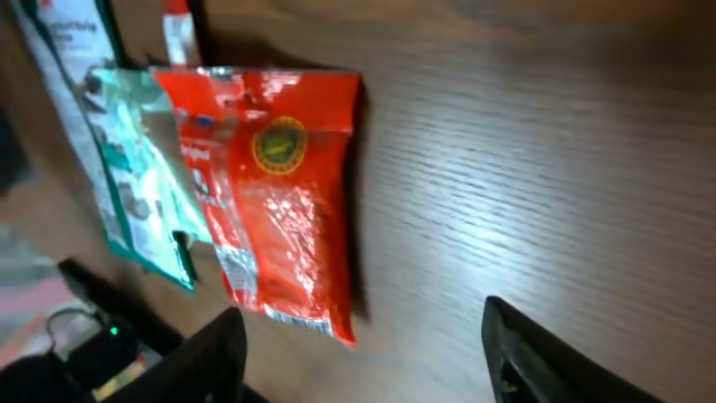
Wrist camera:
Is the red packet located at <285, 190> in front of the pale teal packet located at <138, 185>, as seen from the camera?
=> Yes.
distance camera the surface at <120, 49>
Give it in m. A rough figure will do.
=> Roughly 0.24 m.
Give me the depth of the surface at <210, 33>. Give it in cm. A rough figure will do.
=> Roughly 20 cm.
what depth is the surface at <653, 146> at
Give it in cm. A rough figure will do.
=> Roughly 12 cm.
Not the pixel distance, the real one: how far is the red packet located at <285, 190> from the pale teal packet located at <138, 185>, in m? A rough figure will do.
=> Roughly 0.18 m.
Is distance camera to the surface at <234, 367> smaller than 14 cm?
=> Yes.
